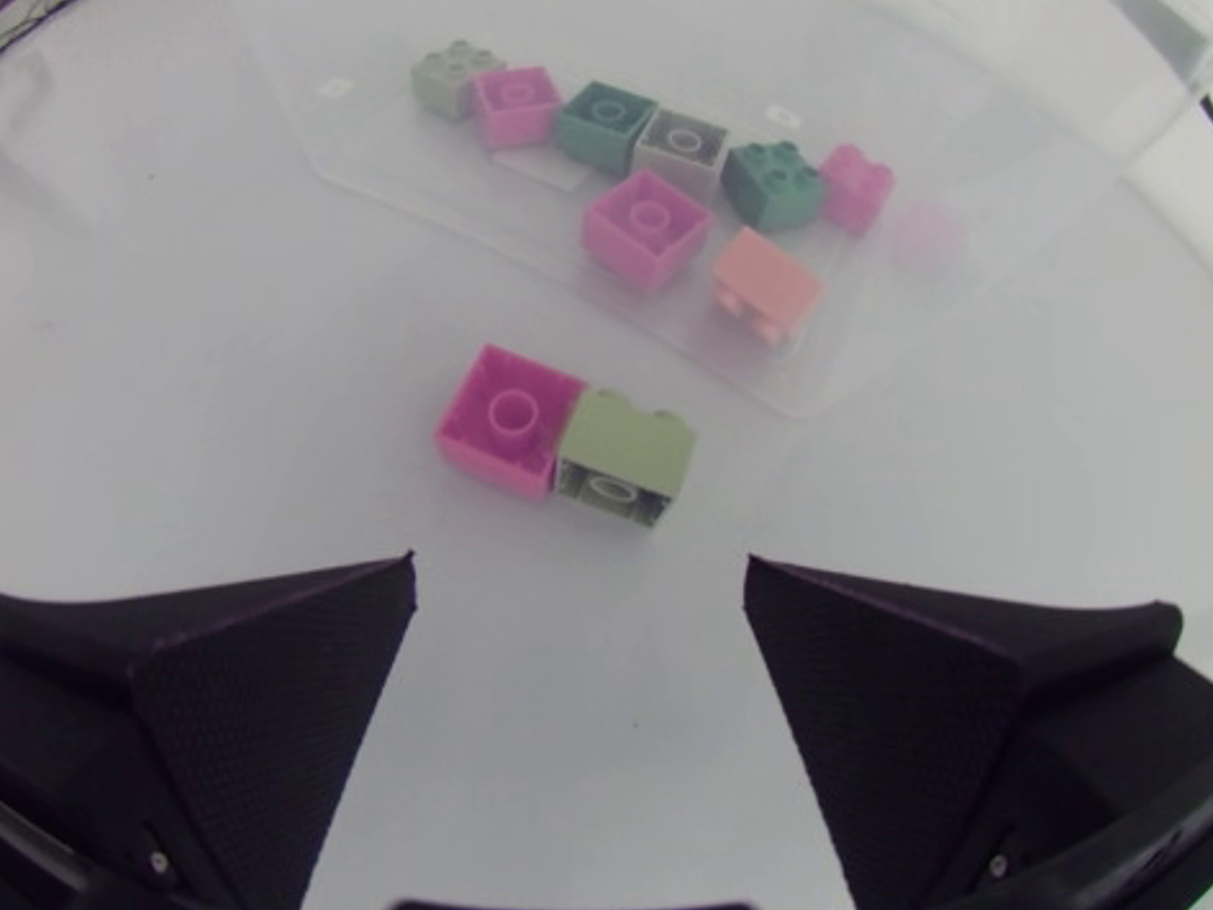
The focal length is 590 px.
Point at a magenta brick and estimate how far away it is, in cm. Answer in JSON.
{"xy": [516, 96], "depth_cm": 21.7}
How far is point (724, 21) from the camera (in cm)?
30.6
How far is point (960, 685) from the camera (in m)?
0.047
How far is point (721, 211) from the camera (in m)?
0.221
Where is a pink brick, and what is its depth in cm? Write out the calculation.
Position in the image: (503, 421)
Edges: (486, 477), (531, 363)
Size in pixels = √((531 - 486)² + (477 - 363)²) = 123 px
Physical size ≈ 3.4 cm
Depth = focal length · physical size / size in pixels = 590 · 3.4 / 123 = 16.3 cm
